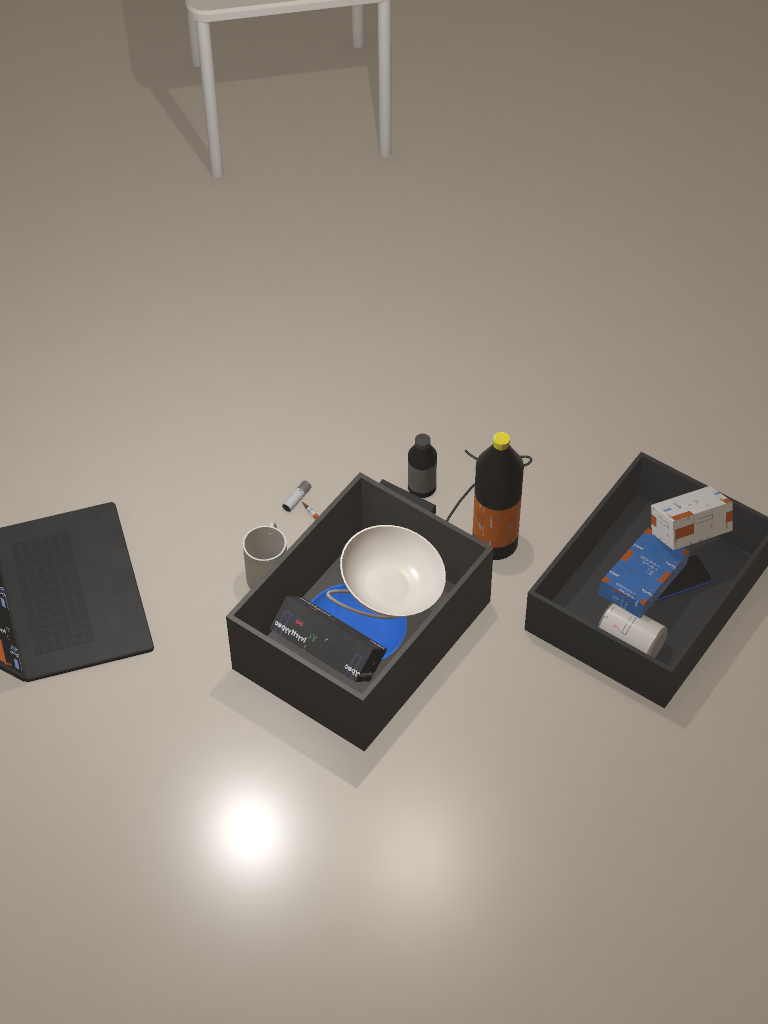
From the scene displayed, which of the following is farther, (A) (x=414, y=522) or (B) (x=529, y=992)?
(A) (x=414, y=522)

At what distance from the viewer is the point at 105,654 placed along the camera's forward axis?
368.4 cm

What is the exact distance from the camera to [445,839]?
11.359ft

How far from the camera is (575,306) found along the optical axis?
422.2 centimetres

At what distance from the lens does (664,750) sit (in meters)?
3.567

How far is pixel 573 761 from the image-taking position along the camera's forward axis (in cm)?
355.4

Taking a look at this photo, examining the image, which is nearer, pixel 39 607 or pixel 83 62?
pixel 39 607

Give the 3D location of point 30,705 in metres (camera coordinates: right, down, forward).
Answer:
(-0.639, 0.350, 3.632)

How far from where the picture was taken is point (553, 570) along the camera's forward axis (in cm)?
367.3

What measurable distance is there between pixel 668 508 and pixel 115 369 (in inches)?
46.95

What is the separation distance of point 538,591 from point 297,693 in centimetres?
47.7

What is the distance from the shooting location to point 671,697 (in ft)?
11.893

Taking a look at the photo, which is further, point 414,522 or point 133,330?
point 133,330

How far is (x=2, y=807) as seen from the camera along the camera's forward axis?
3.506 m

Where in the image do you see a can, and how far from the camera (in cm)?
[634,629], 363.6 cm

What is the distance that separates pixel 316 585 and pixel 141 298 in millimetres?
840

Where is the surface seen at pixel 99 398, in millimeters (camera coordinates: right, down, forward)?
(-577, -230, 4075)

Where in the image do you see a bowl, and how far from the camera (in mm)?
[392,571], 3654 mm

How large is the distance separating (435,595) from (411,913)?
57.2 centimetres
